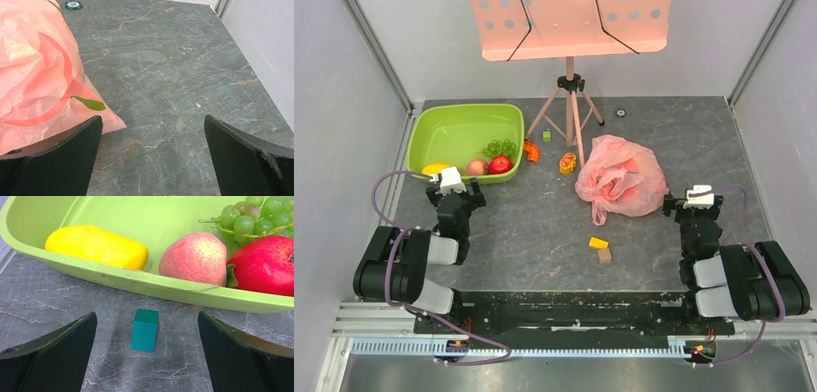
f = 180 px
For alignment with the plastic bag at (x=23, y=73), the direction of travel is left.
